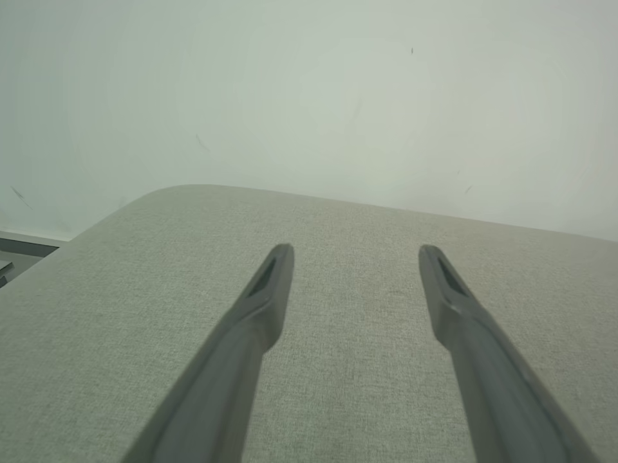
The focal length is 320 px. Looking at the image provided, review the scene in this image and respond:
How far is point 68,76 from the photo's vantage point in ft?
2.130

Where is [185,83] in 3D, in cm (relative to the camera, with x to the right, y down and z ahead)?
(-24.0, -28.8, 62.6)

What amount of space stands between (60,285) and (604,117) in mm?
894

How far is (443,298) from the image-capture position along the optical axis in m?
0.081

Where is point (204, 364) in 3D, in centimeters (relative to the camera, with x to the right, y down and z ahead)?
(-2.2, 2.8, 7.0)

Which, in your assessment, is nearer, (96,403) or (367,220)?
(96,403)

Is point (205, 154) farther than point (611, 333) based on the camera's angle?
Yes

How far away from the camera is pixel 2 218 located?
831 mm

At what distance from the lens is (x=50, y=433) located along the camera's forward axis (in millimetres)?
194

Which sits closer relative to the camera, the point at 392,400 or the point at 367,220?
the point at 392,400

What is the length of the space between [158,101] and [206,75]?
0.385 ft

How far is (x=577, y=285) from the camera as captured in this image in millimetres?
327

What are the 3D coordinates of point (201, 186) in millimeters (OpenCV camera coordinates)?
(-183, -78, 556)

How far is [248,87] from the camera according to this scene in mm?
613

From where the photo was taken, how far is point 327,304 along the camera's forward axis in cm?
28.2

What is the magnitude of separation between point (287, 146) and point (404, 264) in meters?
0.412

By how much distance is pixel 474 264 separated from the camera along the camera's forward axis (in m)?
0.346

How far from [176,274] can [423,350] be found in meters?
0.234

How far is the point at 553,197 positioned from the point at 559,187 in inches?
1.00

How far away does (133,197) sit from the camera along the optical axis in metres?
0.751

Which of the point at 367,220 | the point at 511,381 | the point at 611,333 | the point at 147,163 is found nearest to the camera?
the point at 511,381

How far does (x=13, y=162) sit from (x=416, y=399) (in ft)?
3.168

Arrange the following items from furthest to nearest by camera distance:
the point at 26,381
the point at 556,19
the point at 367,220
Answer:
the point at 556,19 → the point at 367,220 → the point at 26,381
